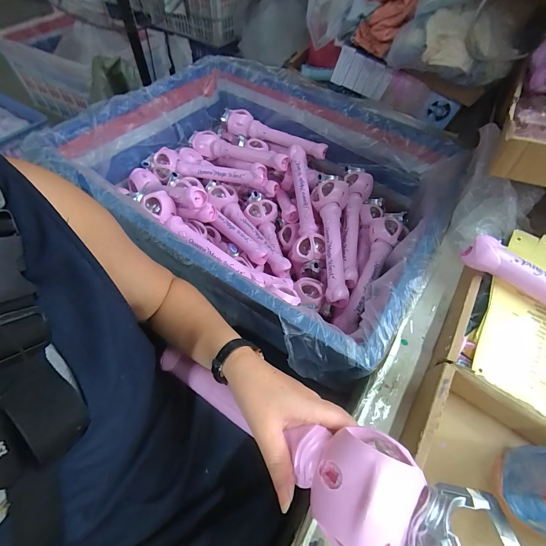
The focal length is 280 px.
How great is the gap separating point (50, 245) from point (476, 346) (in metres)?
0.480

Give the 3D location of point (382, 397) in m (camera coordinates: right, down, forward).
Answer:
(0.144, 0.164, 0.381)

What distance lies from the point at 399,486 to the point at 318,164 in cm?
84.4

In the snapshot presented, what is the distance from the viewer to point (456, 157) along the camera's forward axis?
65.4 cm

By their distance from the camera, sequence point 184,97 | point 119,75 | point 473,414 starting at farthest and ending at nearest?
point 119,75, point 184,97, point 473,414

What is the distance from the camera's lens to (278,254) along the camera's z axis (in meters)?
0.710

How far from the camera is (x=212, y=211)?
65.8 cm

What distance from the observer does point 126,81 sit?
3.854 ft

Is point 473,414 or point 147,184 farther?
point 147,184

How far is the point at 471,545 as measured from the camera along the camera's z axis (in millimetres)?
305

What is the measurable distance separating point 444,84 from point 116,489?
905 mm

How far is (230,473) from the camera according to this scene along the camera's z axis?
0.426m

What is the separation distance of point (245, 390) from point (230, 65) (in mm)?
920

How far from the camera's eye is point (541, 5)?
0.518 meters

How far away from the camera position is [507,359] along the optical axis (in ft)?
1.258

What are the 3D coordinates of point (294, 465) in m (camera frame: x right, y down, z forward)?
(0.018, 0.162, 0.243)

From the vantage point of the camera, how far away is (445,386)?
1.102 feet

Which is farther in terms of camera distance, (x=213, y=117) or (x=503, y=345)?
(x=213, y=117)

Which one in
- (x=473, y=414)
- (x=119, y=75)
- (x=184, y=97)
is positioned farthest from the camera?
(x=119, y=75)

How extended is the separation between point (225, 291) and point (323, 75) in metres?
0.768

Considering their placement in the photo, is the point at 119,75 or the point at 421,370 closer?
the point at 421,370

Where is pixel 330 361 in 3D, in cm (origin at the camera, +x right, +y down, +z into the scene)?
(8.1, 12.3, 40.2)

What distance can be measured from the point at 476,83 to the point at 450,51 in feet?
0.330
